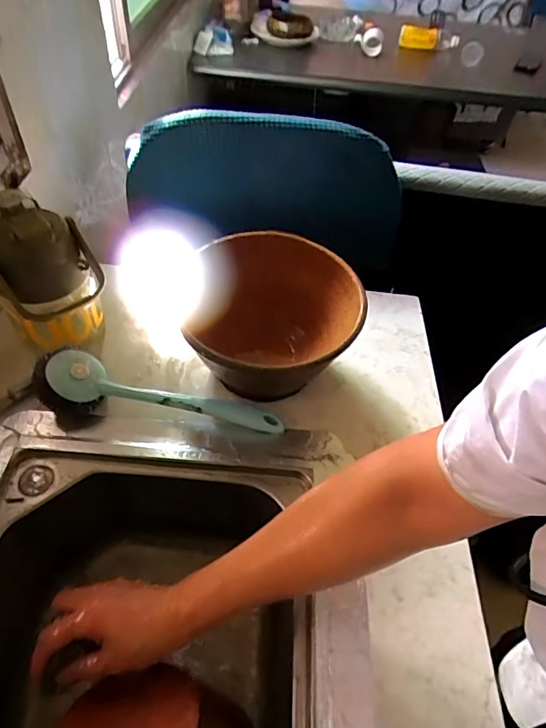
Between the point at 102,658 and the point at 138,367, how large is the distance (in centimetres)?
32.0

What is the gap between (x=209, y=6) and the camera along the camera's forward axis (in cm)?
157.5

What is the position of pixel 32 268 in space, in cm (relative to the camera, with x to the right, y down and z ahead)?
(-25.3, -10.1, 49.1)

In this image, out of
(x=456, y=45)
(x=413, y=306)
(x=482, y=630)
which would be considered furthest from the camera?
(x=456, y=45)

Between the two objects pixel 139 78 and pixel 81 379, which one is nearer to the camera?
pixel 81 379

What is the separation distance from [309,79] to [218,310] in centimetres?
116.4

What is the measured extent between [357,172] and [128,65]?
0.715 metres

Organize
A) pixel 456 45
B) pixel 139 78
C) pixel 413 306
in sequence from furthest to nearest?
1. pixel 456 45
2. pixel 139 78
3. pixel 413 306

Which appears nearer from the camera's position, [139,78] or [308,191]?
[308,191]

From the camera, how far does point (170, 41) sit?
4.735 ft

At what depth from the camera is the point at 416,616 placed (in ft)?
1.379

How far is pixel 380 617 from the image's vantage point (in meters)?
0.418

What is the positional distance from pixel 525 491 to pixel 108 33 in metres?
1.200

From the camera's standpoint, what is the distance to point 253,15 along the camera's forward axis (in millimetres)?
1797

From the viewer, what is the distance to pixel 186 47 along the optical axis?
5.016 feet

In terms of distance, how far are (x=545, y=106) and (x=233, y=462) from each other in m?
1.955

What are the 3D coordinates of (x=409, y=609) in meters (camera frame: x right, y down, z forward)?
(0.124, 0.223, 0.423)

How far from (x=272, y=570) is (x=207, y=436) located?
0.204m

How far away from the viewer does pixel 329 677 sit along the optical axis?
389 millimetres

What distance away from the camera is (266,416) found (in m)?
0.530

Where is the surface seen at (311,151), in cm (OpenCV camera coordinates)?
(5.6, -30.6, 67.2)

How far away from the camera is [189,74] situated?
1.549 m

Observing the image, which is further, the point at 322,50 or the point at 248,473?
the point at 322,50
